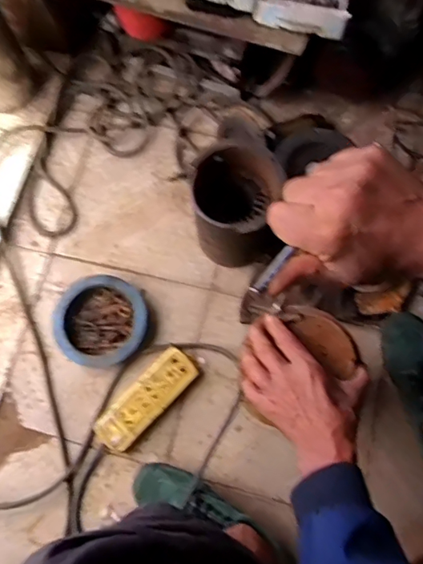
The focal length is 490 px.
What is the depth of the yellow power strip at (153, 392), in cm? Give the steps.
Edges: (188, 355), (101, 444)
True span ≈ 20.3 cm
Apparent span = √((188 - 101)² + (444 - 355)²) = 124 px
Distance = focal length × true span / apparent span = 490 × 20.3 / 124 = 80.2 cm
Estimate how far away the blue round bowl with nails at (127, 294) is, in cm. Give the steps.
Edges: (51, 319), (148, 319)
True span ≈ 17.3 cm
Apparent span = 148 - 51 = 97 px
Distance = focal length × true span / apparent span = 490 × 17.3 / 97 = 87.4 cm
